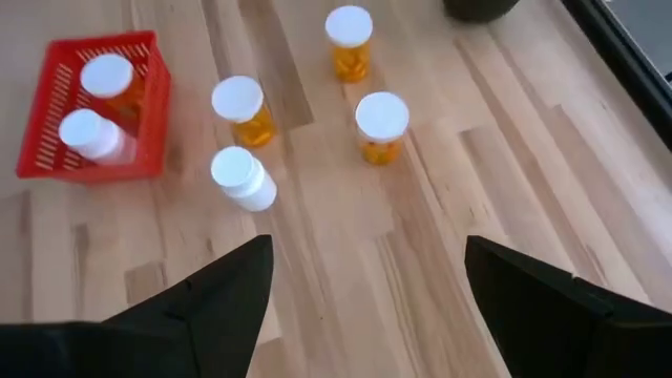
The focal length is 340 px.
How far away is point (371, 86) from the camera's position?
0.37 metres

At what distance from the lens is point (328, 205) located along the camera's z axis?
0.33m

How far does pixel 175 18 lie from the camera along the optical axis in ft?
1.38

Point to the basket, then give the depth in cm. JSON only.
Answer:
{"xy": [47, 158], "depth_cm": 32.3}

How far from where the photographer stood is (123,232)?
33.6 cm

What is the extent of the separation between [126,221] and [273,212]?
5.90 inches

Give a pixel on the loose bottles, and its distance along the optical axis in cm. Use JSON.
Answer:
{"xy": [380, 124], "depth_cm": 28.2}

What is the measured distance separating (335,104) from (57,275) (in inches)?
12.72

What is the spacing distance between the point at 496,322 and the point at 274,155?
29.4 centimetres

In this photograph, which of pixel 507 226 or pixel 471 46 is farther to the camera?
pixel 471 46

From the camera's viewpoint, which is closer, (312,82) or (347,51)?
(347,51)

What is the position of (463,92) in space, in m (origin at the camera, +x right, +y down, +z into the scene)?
(0.130, -0.104, 0.363)

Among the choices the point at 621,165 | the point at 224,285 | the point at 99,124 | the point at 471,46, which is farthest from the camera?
the point at 471,46

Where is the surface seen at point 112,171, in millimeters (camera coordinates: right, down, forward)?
(-212, -17, 312)

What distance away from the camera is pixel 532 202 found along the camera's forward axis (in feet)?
1.05

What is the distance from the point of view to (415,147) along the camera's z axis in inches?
13.64

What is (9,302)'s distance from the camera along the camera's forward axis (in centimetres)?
32.0

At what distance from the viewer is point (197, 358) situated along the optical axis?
0.199 feet

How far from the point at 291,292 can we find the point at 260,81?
232 mm
